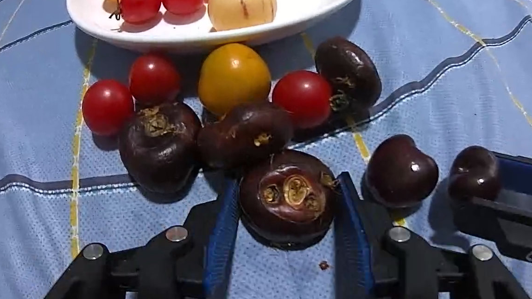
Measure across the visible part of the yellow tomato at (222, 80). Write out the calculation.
Actual span ~ 3.6 cm
Edge pixels: (197, 91), (265, 63)
Span in the image = sqrt((265 - 197)**2 + (91 - 63)**2) = 74 px
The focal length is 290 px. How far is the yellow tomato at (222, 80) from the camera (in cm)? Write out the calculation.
Distance = focal length * actual span / span in the image = 290 * 3.6 / 74 = 14.1 cm
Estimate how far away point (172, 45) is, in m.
0.14
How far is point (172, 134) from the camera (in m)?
0.12
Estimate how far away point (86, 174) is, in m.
0.12
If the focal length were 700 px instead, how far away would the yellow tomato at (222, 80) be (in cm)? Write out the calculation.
Distance = focal length * actual span / span in the image = 700 * 3.6 / 74 = 34.1 cm
